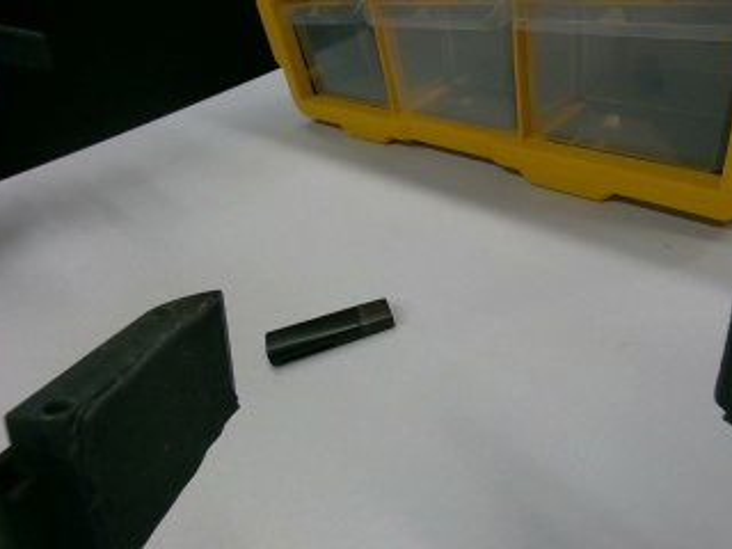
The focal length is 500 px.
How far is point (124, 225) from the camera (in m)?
0.376
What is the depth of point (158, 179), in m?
0.434
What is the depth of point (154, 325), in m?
0.077
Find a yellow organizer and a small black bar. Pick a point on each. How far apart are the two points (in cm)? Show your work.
Yellow organizer: at (653, 101), depth: about 24.7 cm
Small black bar: at (300, 339), depth: about 22.9 cm
Difference in the image plane: about 20.7 cm
Depth difference = 24.7 - 22.9 = 1.8 cm
Distance = sqrt(difference in the image plane^2 + depth difference^2) = sqrt(20.7^2 + 1.8^2) = 20.8 cm
